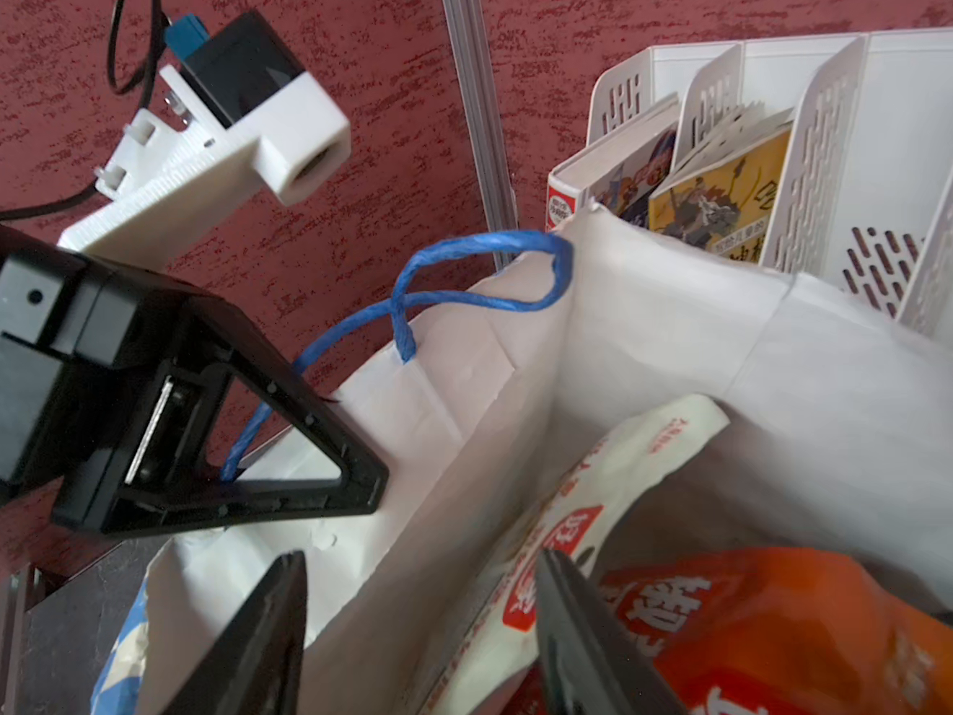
<question>Would a move to the left bring the gripper in line with the book at (617,170)?</question>
<answer>no</answer>
<question>For the gripper to line up with the white basket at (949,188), what vertical move in the gripper frame is needed in millimeters?</question>
<answer>up by 23mm</answer>
<question>Left or right of the gripper: the white basket?</question>
<answer>right</answer>
<question>Before grasping, in my camera's picture, do I need to go up or down to point straight at the book at (617,170)?</question>
<answer>up</answer>
